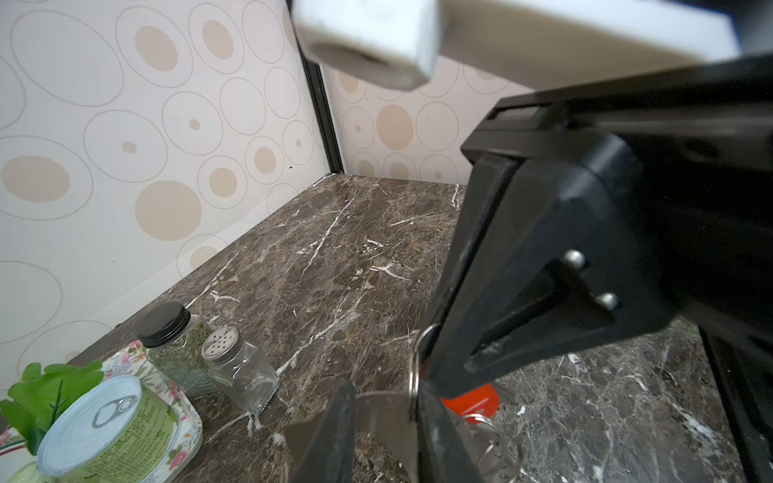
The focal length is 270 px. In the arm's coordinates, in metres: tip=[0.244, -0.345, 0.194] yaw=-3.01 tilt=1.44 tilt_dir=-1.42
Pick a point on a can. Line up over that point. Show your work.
Can: at (106, 443)
Spot straight below the gripper: below the picture
Offset right in the picture ≈ -0.251 m
Offset up in the picture ≈ 0.049 m
Picture right, in the arm's axes = (cos(yaw), sin(yaw)) = (cos(-3.01), sin(-3.01)) = (-0.991, -0.131)
Picture up, in the arm's axes = (-sin(yaw), cos(yaw)) = (0.131, -0.991)
Move = offset right × picture right + offset up × picture up = -0.251 × (-0.991, -0.131) + 0.049 × (0.131, -0.991) = (0.255, -0.016) m
Goal = tip + move = (0.244, -0.345) + (0.255, -0.016) = (0.499, -0.361) m
Distance to move = √(0.255² + (-0.016)²) = 0.256 m
Already lined up (within 0.02 m)? 0.256 ≥ 0.02, so no
